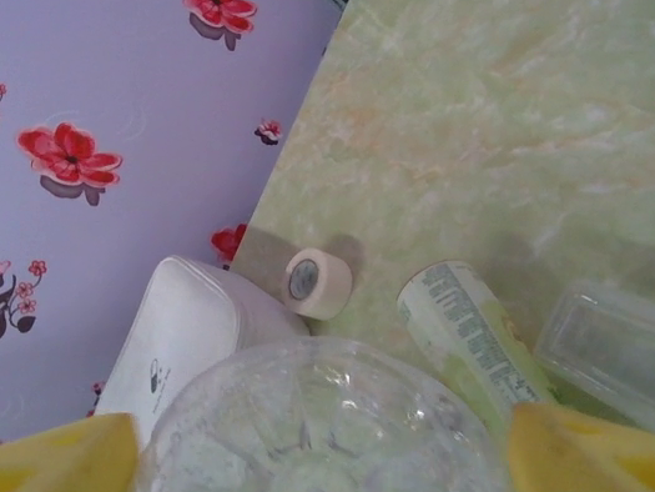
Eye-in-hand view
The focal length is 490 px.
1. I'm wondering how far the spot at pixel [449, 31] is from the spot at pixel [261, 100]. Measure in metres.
0.298 m
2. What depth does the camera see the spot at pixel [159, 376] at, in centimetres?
51.7 cm
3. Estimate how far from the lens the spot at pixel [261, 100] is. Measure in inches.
27.4 in
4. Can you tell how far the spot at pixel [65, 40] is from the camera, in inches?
21.2 in
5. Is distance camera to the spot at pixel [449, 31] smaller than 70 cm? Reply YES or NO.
YES
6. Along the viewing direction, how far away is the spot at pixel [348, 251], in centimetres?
50.1 cm
